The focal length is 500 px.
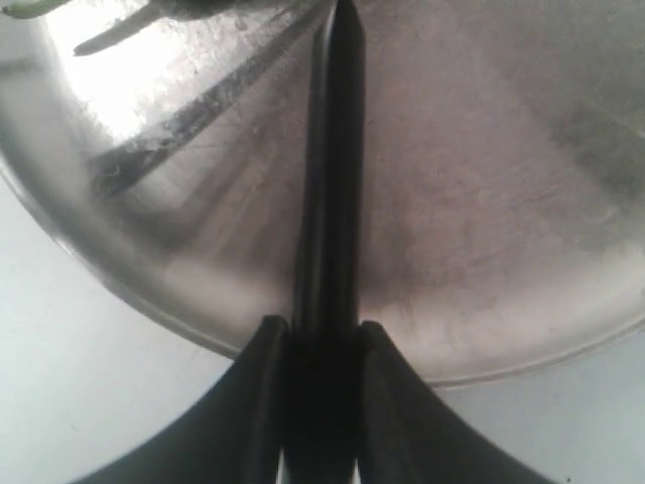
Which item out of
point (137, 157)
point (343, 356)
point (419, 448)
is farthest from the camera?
point (137, 157)

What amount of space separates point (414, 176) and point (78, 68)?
96 mm

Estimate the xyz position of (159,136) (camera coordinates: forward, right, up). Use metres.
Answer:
(0.137, -0.044, 0.023)

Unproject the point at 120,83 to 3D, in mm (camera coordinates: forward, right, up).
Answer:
(135, -54, 37)

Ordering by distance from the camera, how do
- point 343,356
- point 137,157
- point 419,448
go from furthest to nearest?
point 137,157 > point 343,356 > point 419,448

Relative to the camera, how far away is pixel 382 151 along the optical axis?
0.451ft

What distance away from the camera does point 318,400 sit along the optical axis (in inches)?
4.16

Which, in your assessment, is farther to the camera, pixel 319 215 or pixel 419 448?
pixel 319 215

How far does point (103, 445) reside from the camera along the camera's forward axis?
0.15 metres

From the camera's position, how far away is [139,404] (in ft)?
0.49

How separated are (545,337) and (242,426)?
10.2 cm

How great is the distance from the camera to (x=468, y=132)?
5.36 inches

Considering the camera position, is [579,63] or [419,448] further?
[579,63]

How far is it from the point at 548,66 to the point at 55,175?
5.40 inches

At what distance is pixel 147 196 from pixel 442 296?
88 millimetres

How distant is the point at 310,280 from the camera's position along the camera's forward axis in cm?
11.0

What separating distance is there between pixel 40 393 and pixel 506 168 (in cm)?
15.0

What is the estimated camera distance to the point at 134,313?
0.15 metres

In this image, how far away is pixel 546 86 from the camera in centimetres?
13.4

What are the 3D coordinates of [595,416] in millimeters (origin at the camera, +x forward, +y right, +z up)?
(147, 81, -57)

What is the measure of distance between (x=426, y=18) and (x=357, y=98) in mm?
34

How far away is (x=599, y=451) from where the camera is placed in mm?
149

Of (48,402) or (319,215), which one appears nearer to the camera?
(319,215)
